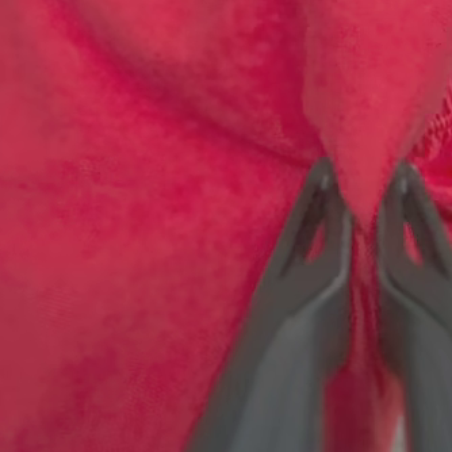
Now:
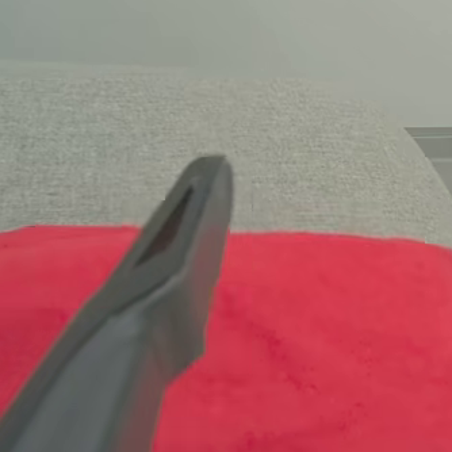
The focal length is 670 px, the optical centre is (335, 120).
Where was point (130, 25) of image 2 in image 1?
out of view
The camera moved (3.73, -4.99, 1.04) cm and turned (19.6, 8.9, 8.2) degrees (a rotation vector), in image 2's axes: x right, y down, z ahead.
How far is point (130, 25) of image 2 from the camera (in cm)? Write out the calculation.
Same point in image 1: out of view, so can't triangulate
Estimated depth ≈ 68.5 cm
